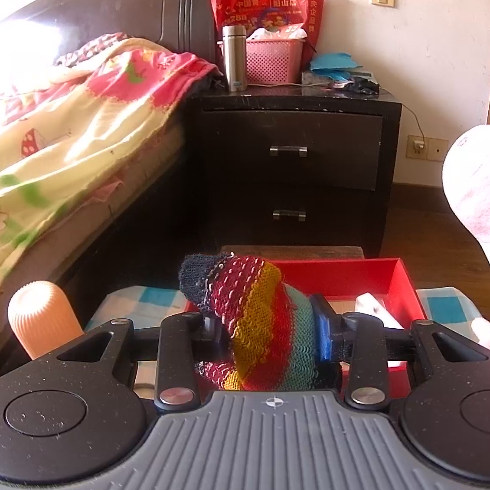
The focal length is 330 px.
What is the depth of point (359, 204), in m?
0.832
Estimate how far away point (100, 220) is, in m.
0.499
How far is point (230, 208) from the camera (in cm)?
90.2
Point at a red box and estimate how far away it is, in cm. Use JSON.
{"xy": [338, 280], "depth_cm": 44.7}
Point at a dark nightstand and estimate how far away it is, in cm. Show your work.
Position in the image: (290, 164)
Opposite edges: (193, 166), (392, 173)
Size in the image = √((392 - 193)² + (173 - 166)²) = 199 px
Physical size ≈ 52.2 cm
Distance = focal length · physical size / size in the image = 330 · 52.2 / 199 = 86.6 cm
